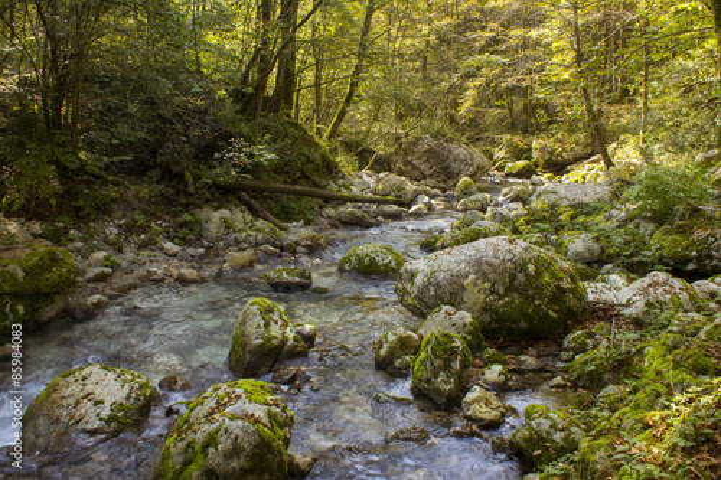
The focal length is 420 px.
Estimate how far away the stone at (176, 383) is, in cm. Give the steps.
Endpoints: (157, 385), (191, 385)
True size ≈ 34.7 cm
Size in pixels = 191 - 157 = 34 px
Depth = focal length × true size / size in pixels = 420 × 34.7 / 34 = 428.6 cm
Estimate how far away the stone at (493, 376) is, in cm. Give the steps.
Endpoints: (480, 376), (507, 376)
True size ≈ 28.1 cm
Size in pixels = 507 - 480 = 27 px
Depth = focal length × true size / size in pixels = 420 × 28.1 / 27 = 437.1 cm
